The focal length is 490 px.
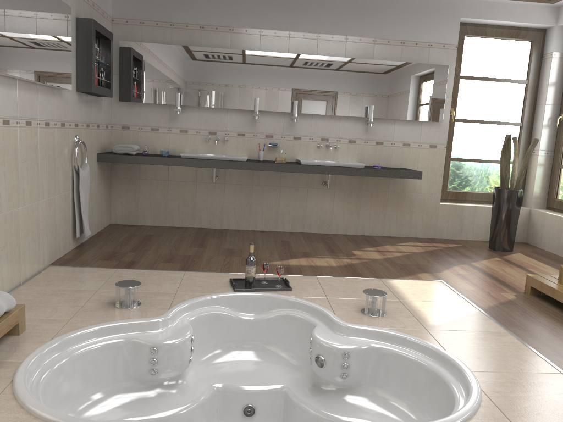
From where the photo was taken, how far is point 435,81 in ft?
17.1

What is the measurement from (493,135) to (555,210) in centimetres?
107

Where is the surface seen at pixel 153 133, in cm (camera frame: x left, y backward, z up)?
(136, -516, 82)

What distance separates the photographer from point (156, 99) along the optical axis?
5028 mm

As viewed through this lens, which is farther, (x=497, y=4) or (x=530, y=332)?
(x=497, y=4)

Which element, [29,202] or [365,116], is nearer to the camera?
[29,202]

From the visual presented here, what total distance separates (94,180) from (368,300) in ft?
9.72

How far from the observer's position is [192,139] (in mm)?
5195

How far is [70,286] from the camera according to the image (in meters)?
3.20

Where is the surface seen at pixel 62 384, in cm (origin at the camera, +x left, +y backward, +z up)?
(104, -231, -82)

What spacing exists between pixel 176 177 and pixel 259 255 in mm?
1527

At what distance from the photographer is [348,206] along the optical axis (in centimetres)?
544

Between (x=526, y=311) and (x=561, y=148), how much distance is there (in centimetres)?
290

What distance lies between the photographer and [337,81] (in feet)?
16.8

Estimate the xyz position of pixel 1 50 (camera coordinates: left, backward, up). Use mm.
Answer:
(1506, -2621, 861)

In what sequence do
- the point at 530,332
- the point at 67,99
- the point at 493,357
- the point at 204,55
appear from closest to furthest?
the point at 493,357
the point at 530,332
the point at 67,99
the point at 204,55

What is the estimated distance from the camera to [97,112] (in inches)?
182

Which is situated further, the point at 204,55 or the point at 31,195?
the point at 204,55

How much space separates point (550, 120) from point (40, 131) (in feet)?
16.8

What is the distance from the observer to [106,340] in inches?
99.7

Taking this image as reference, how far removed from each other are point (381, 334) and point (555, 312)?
137 centimetres

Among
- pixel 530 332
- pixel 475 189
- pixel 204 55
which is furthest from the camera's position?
pixel 475 189

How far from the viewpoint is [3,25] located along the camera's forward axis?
103 inches
